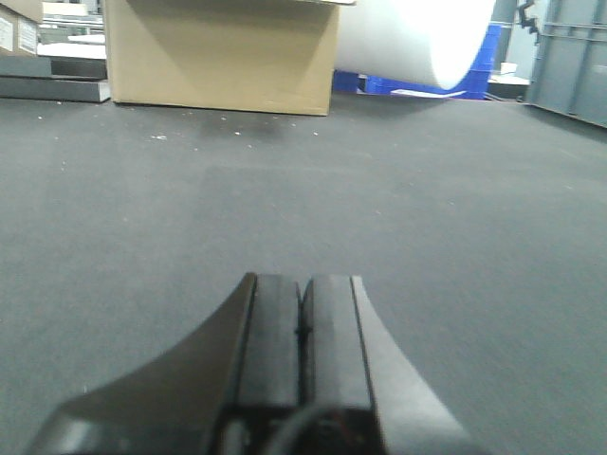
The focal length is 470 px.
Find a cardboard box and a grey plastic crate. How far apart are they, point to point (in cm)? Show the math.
Cardboard box: at (260, 56), depth ≈ 92.7 cm
Grey plastic crate: at (570, 75), depth ≈ 115.1 cm
Offset in the image plane ≈ 74.2 cm
Depth offset = 115.1 − 92.7 = 22.4 cm
Straight-line distance = √(offset in the image plane² + depth offset²) = √(74.2² + 22.4²) = 77.5 cm
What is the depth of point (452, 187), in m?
0.639
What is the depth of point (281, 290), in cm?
10.7
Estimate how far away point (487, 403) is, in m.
0.278
